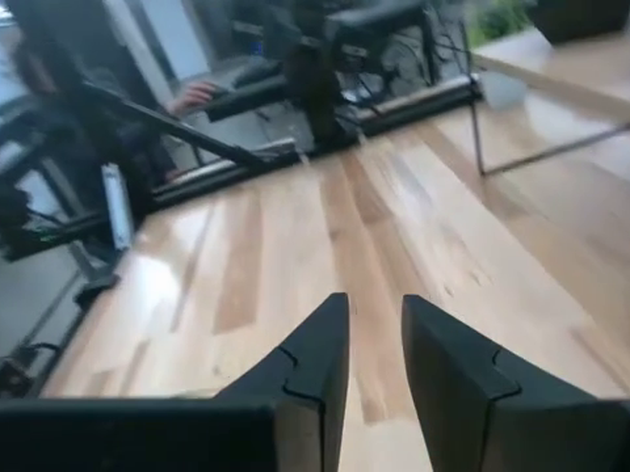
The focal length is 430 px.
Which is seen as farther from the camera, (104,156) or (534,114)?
(104,156)

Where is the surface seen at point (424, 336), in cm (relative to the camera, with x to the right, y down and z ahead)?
(2.2, 2.0, 8.4)

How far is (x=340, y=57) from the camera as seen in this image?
1.817 ft

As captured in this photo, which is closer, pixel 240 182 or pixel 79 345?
pixel 79 345

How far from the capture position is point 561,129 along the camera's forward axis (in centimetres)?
55.8

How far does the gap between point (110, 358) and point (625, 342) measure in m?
0.443

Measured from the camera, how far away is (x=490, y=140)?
593mm

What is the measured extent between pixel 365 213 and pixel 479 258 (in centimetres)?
16.9

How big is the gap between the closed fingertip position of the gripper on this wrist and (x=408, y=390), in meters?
0.216

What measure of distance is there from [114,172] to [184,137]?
5.11 inches

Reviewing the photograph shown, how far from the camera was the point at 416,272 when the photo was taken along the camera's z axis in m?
0.403

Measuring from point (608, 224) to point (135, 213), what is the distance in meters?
0.709

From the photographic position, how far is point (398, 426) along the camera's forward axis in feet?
0.908

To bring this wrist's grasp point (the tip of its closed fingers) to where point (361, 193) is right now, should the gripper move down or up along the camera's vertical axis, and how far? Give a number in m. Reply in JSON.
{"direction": "up", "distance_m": 0.076}

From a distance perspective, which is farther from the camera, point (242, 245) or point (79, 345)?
point (242, 245)

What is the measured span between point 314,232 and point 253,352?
0.187 meters

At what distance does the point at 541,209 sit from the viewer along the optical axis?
16.79 inches

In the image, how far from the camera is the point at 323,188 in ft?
2.038

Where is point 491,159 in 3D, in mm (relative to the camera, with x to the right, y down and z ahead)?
(229, -100, 543)

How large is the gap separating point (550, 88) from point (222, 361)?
0.349m

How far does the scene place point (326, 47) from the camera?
53.0 centimetres

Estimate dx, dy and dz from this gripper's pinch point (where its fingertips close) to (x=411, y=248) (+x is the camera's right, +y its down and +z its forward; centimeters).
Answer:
(8.5, -0.6, 32.9)

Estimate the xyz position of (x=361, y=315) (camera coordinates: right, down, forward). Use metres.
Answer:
(0.042, 0.070, 0.377)

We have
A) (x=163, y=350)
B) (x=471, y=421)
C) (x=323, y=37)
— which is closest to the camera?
(x=471, y=421)

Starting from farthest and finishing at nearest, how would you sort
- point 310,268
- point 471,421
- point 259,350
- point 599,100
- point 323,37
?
point 323,37, point 310,268, point 259,350, point 599,100, point 471,421

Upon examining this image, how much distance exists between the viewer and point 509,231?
1.350 feet

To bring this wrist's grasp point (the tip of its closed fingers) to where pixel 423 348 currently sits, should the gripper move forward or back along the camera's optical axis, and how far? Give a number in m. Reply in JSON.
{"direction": "back", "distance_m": 0.023}
